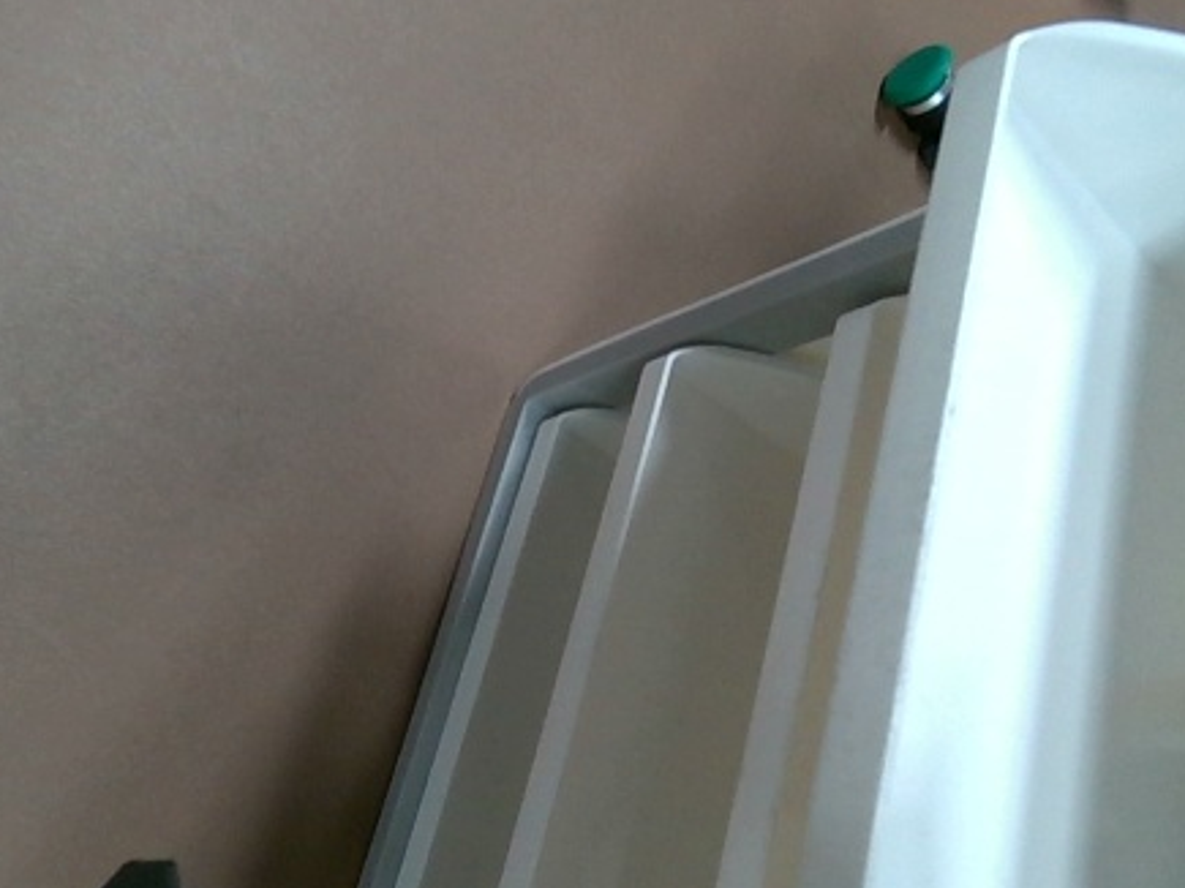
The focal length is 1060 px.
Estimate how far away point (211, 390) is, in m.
0.323
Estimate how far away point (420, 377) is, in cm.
36.9
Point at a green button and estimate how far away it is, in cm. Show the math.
Pixel: (919, 77)
Endpoints: (890, 105), (947, 47)
Apparent span = sqrt((947 - 890)^2 + (105 - 47)^2) = 81 px
Physical span: about 4.1 cm
Depth = focal length * physical span / apparent span = 1060 * 4.1 / 81 = 53.7 cm
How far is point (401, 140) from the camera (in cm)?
37.7
